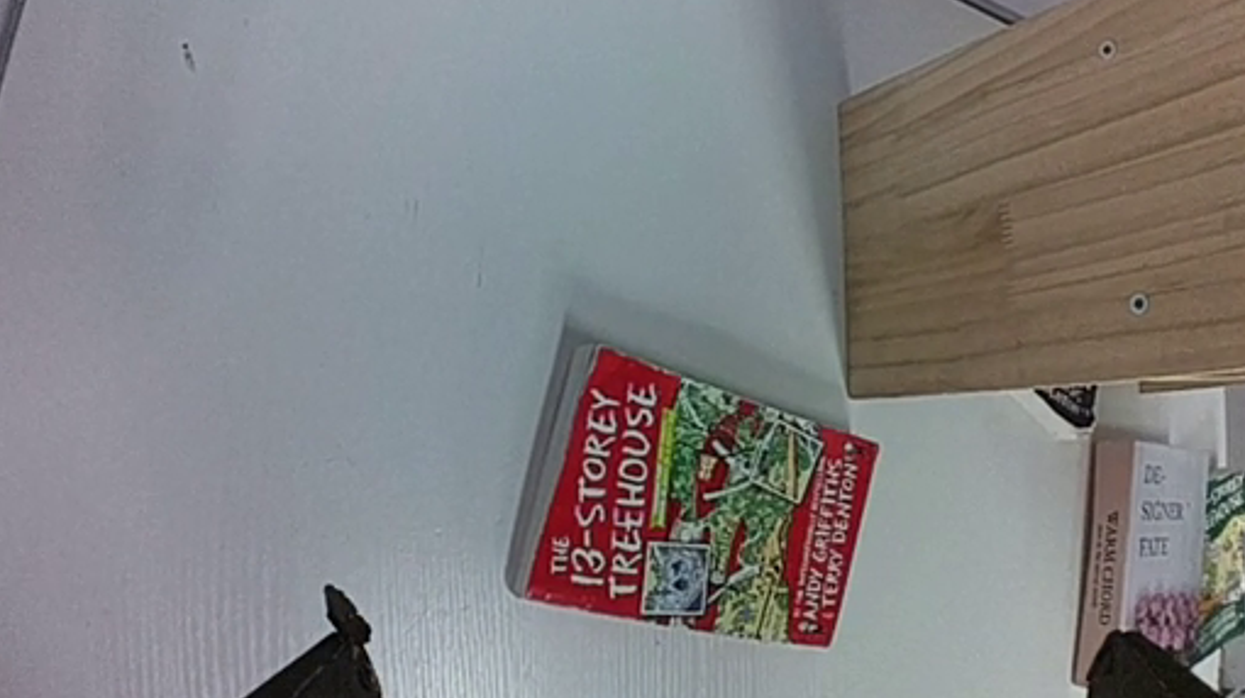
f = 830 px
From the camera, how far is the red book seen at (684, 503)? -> Maybe 41.9 cm.
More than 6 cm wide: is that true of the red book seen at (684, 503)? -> yes
